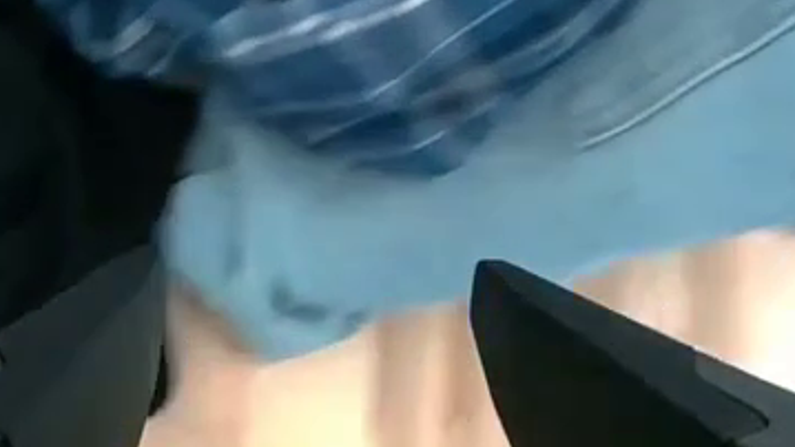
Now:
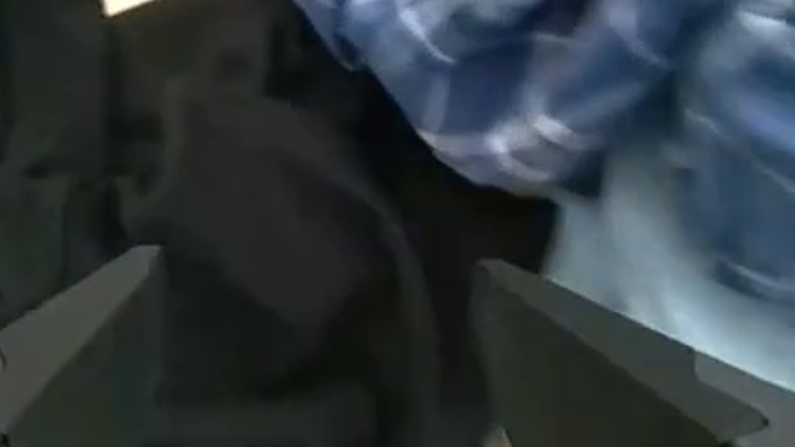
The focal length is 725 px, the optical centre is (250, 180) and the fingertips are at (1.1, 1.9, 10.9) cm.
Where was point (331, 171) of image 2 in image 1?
[19, 80]
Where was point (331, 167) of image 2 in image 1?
[20, 77]
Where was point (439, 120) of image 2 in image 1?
[85, 34]
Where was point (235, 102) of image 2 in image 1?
out of view
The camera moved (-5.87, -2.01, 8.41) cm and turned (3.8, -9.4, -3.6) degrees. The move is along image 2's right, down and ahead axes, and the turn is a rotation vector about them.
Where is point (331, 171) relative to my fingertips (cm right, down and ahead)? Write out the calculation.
In image 1: (19, 80)
Lens distortion: small
Without the rotation = (19, 80) rotated by (-3.8, 9.4, 3.6) degrees = (151, 121)
Disparity in x = 151 − 331 = -180 px
Pixels from centre = 151 − 250 = -99 px
Depth = (focal length × move right − pixels from centre × move ahead) ÷ disparity = (725 × (-5.87) − (-99) × 8.41) ÷ (-180) = (-4255.75 − (-832.59)) ÷ (-180) = -3423.16 ÷ (-180) = 19.0 cm
Right of the camera = (x − centre x) × depth ÷ focal length = (331 − 250) × 19.0 ÷ 725 = 2.1 cm
Down from the camera = (y − centre y) × depth ÷ focal length = (171 − 180) × 19.0 ÷ 725 = -0.2 cm
Offset = (right, down, depth) − fingertips = (2.1, -0.2, 19.0) − (1.1, 1.9, 10.9) = (1.0, -2.1, 8.1) cm
Between the fingers? no
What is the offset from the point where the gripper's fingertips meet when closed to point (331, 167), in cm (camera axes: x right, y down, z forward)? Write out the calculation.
In image 1: (20, 77)
Lens distortion: small
Without the rotation = (20, 77) rotated by (-3.8, 9.4, 3.6) degrees = (152, 119)
Disparity in x = 152 − 331 = -179 px
Pixels from centre = 152 − 250 = -98 px
Depth = (focal length × move right − pixels from centre × move ahead) ÷ disparity = (725 × (-5.87) − (-98) × 8.41) ÷ (-179) = (-4255.75 − (-824.18)) ÷ (-179) = -3431.57 ÷ (-179) = 19.2 cm
Right of the camera = (x − centre x) × depth ÷ focal length = (331 − 250) × 19.2 ÷ 725 = 2.1 cm
Down from the camera = (y − centre y) × depth ÷ focal length = (167 − 180) × 19.2 ÷ 725 = -0.3 cm
Offset = (right, down, depth) − fingertips = (2.1, -0.3, 19.2) − (1.1, 1.9, 10.9) = (1.0, -2.2, 8.3) cm
Between the fingers? no
